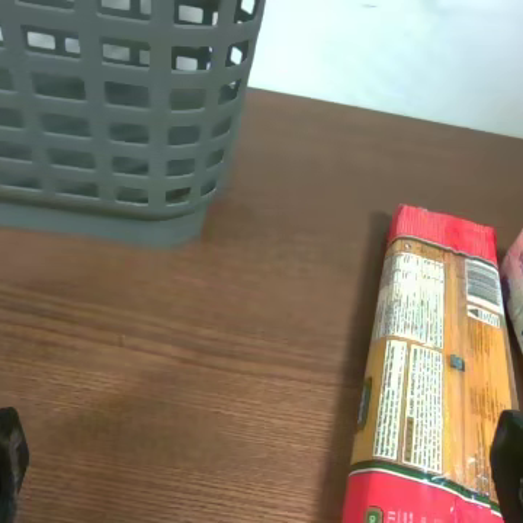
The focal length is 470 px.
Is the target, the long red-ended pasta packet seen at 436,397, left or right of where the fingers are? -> Right.
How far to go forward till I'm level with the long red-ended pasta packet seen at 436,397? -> 0.124m.
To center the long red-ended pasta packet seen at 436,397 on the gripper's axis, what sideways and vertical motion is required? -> Right: 0.092m, down: 0.097m.
